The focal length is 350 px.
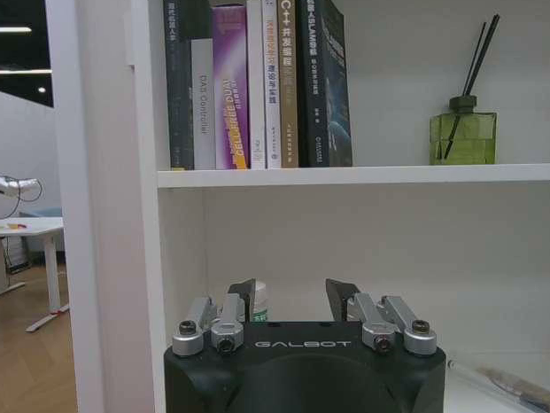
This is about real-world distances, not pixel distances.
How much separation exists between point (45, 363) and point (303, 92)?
244.0 cm

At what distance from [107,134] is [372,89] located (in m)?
0.47

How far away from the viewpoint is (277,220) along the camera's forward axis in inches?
24.73

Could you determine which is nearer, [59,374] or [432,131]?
[432,131]

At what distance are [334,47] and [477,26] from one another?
26.8cm

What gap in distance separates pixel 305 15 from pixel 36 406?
2141 millimetres

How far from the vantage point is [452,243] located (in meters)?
0.63

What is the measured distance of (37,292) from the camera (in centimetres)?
341.6

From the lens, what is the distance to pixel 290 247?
63.2 centimetres

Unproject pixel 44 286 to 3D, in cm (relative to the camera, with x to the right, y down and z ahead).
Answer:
(-239.0, 83.3, 357.2)

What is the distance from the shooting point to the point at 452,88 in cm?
60.4

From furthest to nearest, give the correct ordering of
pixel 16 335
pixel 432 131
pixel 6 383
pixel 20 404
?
pixel 16 335 > pixel 6 383 > pixel 20 404 > pixel 432 131

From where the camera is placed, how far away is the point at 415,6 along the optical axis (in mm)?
590

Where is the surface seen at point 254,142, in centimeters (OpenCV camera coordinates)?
(-2.6, -8.1, 44.4)

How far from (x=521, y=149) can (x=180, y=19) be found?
59.5 centimetres

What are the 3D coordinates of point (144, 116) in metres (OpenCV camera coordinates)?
(-0.140, -0.097, 0.375)

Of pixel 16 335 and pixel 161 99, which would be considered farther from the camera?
pixel 16 335

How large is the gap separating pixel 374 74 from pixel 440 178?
0.982ft

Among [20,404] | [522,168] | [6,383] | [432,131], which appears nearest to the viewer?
[522,168]

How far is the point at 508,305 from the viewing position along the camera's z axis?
0.64m

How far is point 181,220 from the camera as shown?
0.47 meters

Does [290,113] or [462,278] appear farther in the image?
[462,278]

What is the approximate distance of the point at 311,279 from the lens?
63.6 centimetres
